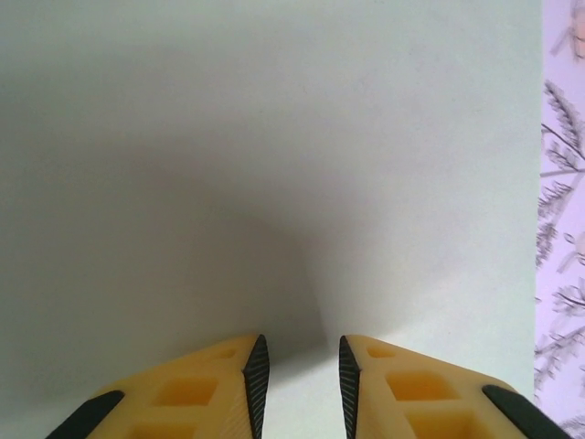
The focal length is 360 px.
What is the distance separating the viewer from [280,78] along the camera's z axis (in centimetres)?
8.1

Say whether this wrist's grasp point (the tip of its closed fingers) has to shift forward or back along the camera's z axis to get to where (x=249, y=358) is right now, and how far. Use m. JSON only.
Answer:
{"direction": "back", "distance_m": 0.017}

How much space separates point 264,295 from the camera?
0.298 ft

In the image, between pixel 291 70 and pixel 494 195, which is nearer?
pixel 291 70

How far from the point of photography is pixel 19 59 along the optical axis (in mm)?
67

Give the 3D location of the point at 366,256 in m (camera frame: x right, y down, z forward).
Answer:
(0.019, 0.010, 0.097)

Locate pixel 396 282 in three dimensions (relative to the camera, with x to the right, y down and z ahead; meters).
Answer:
(0.029, 0.018, 0.102)

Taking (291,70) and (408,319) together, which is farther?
(408,319)

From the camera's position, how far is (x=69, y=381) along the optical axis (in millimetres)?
81

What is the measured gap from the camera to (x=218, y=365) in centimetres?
7.3

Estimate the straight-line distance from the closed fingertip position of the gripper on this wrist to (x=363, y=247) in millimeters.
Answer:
32

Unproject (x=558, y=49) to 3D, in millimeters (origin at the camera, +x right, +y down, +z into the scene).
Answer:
(76, -49, 102)

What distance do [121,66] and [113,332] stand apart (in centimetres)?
5.8

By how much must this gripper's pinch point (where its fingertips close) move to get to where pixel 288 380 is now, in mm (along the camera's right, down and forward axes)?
(-4, 10, 4)

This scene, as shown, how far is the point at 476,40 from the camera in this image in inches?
3.70

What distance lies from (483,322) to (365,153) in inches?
2.78

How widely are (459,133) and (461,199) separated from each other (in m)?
0.019

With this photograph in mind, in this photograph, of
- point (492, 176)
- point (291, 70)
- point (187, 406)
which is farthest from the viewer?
point (492, 176)

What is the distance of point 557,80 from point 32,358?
0.155 metres

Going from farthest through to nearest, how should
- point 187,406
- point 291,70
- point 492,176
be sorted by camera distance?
point 492,176 → point 291,70 → point 187,406

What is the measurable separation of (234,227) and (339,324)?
41 mm

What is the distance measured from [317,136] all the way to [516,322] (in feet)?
0.310

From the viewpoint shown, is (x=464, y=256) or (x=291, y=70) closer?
(x=291, y=70)

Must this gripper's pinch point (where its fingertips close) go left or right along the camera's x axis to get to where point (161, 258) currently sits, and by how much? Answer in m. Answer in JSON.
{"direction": "left", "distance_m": 0.033}

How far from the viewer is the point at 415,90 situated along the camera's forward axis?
9.2 centimetres

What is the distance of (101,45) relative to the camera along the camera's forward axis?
0.230 ft

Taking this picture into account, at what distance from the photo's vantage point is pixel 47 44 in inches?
2.67
